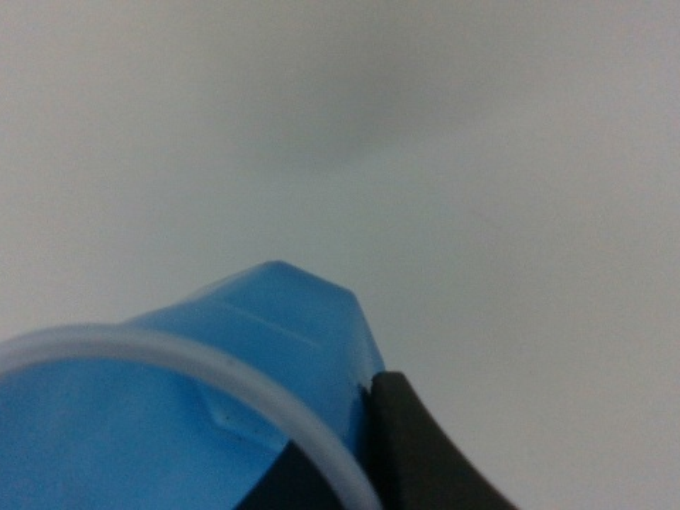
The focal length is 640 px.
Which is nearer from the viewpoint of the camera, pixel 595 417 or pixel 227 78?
pixel 227 78

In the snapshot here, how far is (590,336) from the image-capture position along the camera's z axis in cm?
22.7

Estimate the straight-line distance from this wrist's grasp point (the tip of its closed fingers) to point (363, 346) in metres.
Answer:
0.103

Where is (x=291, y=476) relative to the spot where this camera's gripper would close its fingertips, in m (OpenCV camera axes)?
(-0.009, -0.005, -0.038)

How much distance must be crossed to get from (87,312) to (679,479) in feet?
0.721

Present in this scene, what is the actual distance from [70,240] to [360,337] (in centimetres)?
10.6

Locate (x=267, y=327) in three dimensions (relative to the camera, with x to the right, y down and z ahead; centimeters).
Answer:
(-2.2, 2.2, 18.9)

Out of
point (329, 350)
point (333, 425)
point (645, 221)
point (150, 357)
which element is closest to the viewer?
point (333, 425)

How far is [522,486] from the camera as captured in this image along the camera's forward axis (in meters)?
0.237

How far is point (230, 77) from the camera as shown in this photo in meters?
0.209

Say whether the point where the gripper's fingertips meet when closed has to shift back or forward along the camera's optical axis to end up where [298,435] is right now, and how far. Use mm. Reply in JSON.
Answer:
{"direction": "back", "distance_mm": 26}

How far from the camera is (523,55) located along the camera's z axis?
0.685 ft

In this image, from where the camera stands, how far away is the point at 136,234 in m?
0.219

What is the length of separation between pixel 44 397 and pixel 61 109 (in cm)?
9.6

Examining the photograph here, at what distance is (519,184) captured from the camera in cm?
21.8

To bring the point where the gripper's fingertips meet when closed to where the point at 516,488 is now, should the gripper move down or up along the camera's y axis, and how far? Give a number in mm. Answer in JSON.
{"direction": "down", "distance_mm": 52}

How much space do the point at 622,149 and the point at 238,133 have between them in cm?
12.7

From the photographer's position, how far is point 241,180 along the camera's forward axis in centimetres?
21.6

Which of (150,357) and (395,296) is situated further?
(395,296)

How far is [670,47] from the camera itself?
0.208 m

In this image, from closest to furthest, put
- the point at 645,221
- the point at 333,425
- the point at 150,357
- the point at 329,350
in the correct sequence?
the point at 333,425
the point at 150,357
the point at 329,350
the point at 645,221

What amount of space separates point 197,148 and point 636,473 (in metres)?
0.194

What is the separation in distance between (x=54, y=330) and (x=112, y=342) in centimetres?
3.3

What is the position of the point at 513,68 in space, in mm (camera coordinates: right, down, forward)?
(56, -60, 210)

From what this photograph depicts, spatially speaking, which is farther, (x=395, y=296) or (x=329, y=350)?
(x=395, y=296)

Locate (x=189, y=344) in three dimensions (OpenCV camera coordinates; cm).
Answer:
(-3.9, 2.3, 16.5)

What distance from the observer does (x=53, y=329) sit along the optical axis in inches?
8.59
